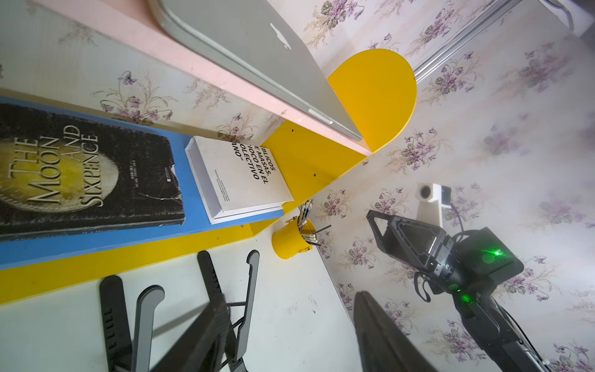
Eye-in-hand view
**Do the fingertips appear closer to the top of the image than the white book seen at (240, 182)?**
no

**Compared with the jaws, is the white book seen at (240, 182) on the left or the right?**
left

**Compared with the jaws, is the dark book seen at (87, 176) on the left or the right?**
left

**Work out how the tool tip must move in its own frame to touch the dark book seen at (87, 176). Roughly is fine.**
left: 26 centimetres, down: 2 centimetres and forward: 18 centimetres

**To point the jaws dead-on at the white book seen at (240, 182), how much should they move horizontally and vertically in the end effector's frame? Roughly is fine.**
left: 11 centimetres and down: 10 centimetres

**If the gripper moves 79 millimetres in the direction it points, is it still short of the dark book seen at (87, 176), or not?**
yes

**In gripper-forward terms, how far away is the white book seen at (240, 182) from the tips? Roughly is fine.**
32 centimetres

